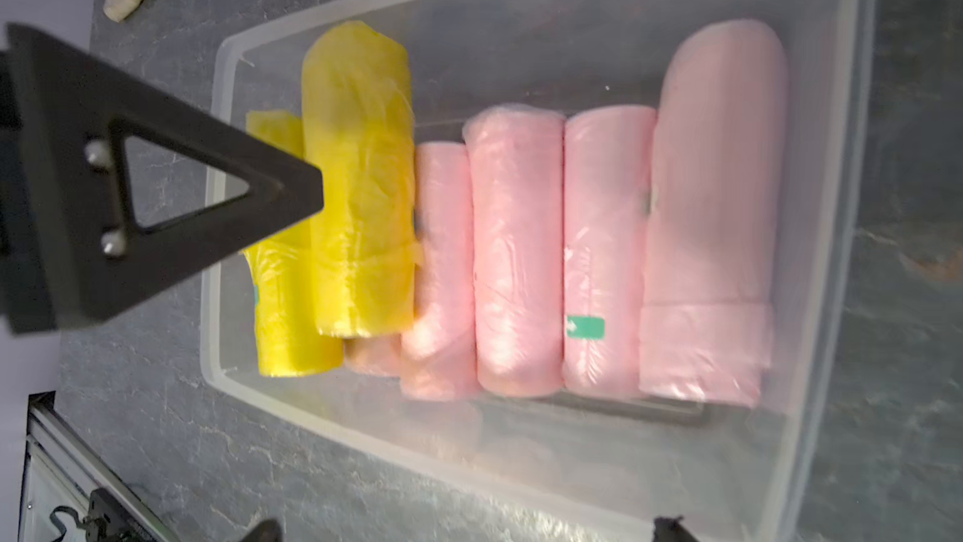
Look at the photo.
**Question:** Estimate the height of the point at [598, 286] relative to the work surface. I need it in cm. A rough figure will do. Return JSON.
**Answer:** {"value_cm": 4}

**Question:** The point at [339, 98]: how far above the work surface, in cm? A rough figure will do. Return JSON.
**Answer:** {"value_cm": 10}

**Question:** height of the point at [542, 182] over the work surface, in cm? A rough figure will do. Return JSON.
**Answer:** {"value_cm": 5}

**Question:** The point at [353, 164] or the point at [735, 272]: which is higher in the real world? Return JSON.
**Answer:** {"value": "point at [353, 164]"}

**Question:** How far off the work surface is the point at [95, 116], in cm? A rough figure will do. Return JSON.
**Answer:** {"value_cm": 20}

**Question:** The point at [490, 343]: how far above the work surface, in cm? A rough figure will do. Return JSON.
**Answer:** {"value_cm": 5}

